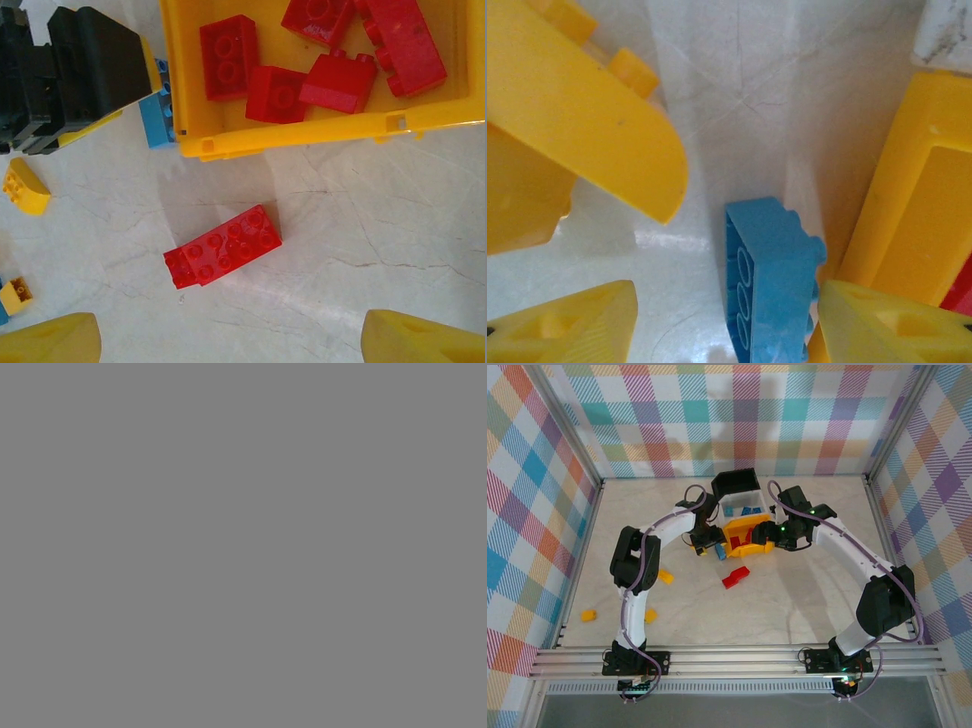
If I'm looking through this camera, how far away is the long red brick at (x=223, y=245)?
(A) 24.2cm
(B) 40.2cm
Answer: (A)
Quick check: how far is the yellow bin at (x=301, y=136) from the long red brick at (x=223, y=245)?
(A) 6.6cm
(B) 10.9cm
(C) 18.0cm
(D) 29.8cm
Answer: (B)
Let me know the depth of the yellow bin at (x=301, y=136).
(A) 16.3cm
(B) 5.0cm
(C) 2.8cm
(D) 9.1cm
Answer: (A)
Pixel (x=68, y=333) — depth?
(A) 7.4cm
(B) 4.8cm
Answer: (A)
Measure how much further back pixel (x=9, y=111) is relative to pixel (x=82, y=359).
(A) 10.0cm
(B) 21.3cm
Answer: (A)
